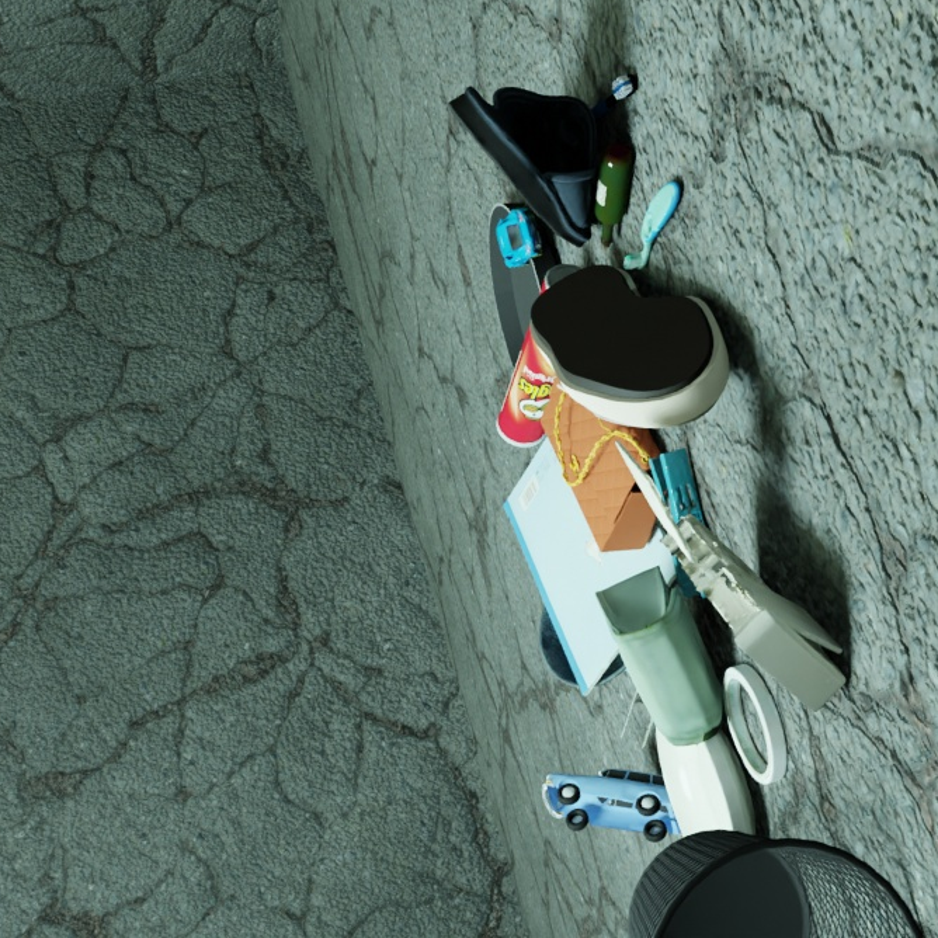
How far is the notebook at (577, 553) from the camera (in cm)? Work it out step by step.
Edge pixels: (526, 467), (673, 578)
Physical size across the line of sight ~ 17.7 cm
Size in the image = sqrt((673 - 526)**2 + (578 - 467)**2) = 184 px
Focal length ~ 1290 px
Distance from the camera = focal length * physical size / size in the image = 1290 * 17.7 / 184 = 124.1 cm
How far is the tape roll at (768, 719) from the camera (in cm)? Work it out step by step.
Edge pixels: (735, 665), (774, 783)
Physical size across the line of sight ~ 9.8 cm
Size in the image = sqrt((774 - 735)**2 + (783 - 665)**2) = 124 px
Distance from the camera = focal length * physical size / size in the image = 1290 * 9.8 / 124 = 102.0 cm
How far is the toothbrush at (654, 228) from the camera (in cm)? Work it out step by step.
Edge pixels: (676, 179), (630, 271)
Physical size across the line of sight ~ 7.7 cm
Size in the image = sqrt((676 - 630)**2 + (271 - 179)**2) = 103 px
Distance from the camera = focal length * physical size / size in the image = 1290 * 7.7 / 103 = 96.4 cm
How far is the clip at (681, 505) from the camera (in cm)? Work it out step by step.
Edge pixels: (659, 454), (693, 596)
Physical size across the line of sight ~ 12.1 cm
Size in the image = sqrt((693 - 659)**2 + (596 - 454)**2) = 146 px
Distance from the camera = focal length * physical size / size in the image = 1290 * 12.1 / 146 = 106.9 cm
